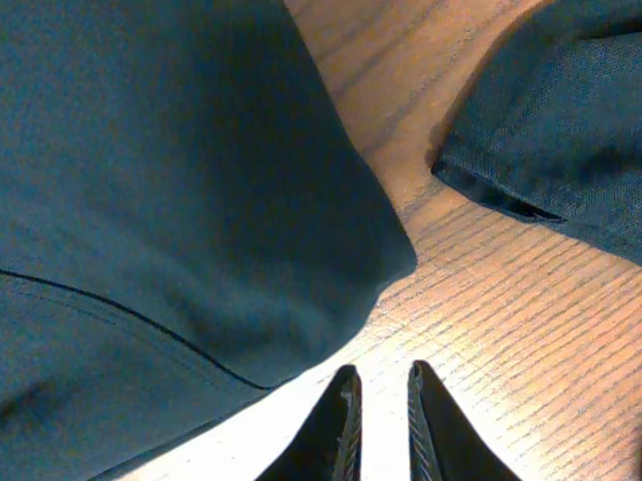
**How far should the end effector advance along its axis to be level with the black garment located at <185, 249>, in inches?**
The black garment located at <185, 249> is 2 in ahead.

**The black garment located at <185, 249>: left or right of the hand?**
Pretty sure it's left.

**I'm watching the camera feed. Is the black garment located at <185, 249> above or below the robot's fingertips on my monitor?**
The black garment located at <185, 249> appears above the robot's fingertips in the picture.

